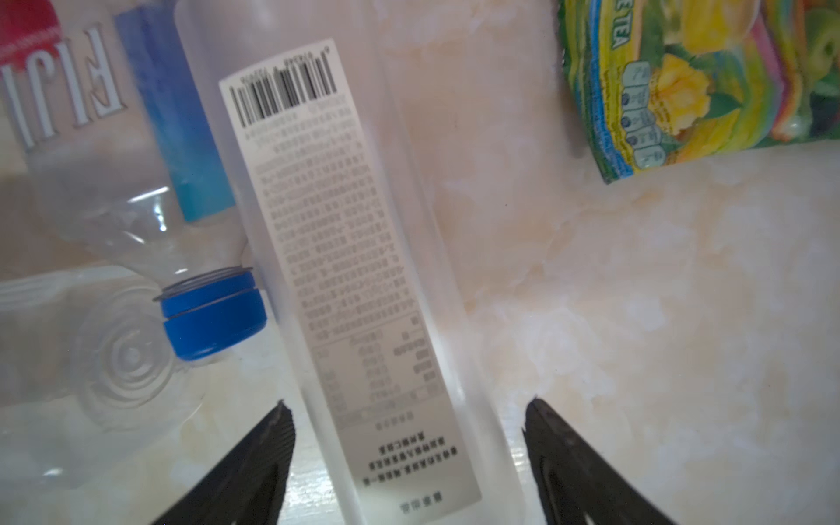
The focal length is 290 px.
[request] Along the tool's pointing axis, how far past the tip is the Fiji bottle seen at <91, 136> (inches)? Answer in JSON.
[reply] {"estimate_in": 1}
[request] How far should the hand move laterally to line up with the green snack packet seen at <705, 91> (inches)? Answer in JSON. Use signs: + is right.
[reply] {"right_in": 5}
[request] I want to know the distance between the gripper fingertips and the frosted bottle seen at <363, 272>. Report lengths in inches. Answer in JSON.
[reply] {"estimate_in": 2}
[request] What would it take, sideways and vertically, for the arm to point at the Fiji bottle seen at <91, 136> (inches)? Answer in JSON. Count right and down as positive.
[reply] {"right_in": -4, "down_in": -3}
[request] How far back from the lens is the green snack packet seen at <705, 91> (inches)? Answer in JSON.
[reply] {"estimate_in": 5}
